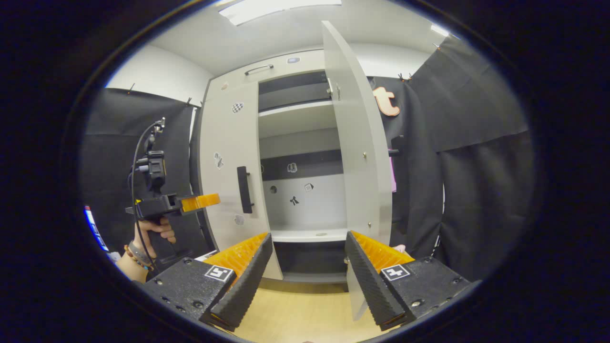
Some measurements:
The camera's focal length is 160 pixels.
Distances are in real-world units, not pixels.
The straight-line distance between point x=334, y=136 and point x=290, y=138 is 0.204 metres.
Taking depth into account, point x=198, y=252 and point x=316, y=91 are 1.440 metres apart.
Point x=323, y=77 appears at a camera distance of 0.435 metres.
Out of point x=214, y=122 and point x=365, y=102, closest to the camera is point x=365, y=102.
The estimated distance from point x=323, y=77 to point x=365, y=102 is 0.434 metres.
